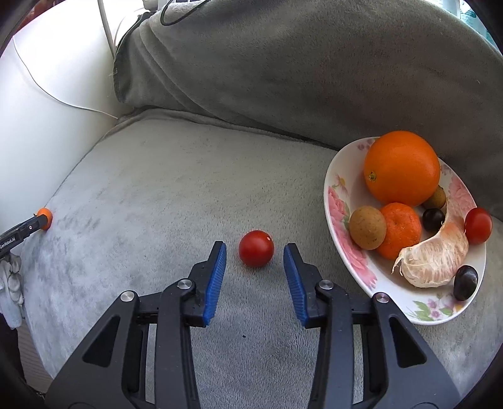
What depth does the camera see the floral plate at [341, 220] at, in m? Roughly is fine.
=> 0.12 m
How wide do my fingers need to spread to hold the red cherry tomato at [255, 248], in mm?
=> 24 mm
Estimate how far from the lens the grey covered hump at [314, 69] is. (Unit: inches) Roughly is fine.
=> 5 in
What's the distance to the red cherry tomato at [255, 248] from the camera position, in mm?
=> 123 mm
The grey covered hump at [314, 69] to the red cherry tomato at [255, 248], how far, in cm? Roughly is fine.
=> 16 cm
